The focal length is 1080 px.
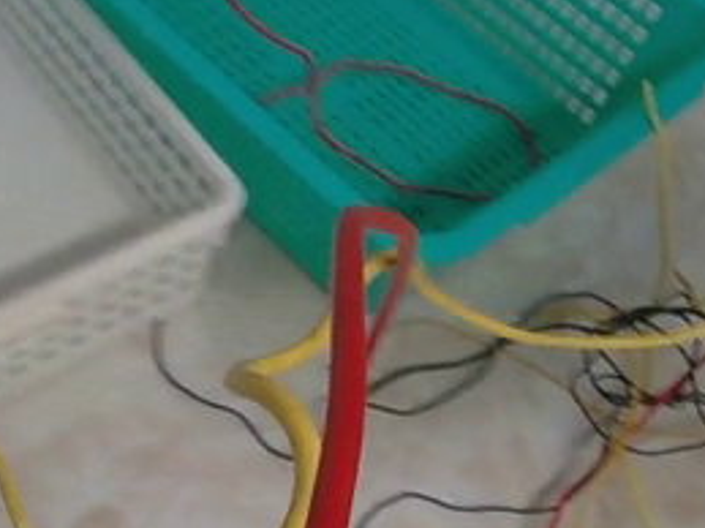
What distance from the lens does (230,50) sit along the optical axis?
0.628 metres

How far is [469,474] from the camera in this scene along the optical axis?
496 millimetres

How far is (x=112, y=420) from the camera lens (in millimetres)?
474

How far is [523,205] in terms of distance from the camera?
0.461 metres

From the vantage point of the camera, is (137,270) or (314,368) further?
(314,368)

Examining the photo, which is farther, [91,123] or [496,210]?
[91,123]

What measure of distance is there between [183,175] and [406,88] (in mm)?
196

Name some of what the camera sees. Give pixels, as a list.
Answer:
- teal basket (300, 213)
- red cable (330, 466)

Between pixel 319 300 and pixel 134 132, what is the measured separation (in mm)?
122

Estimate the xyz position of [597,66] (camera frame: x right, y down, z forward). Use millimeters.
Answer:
(134, -107, 620)

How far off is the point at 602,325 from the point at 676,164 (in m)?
0.138

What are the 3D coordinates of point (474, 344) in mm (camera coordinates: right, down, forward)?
(61, 41, 543)

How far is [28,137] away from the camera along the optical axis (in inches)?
22.03

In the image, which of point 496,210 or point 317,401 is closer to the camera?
point 496,210

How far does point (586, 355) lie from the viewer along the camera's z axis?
55.3 cm

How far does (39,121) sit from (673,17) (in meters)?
0.334

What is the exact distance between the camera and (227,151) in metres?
0.500

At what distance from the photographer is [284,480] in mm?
473
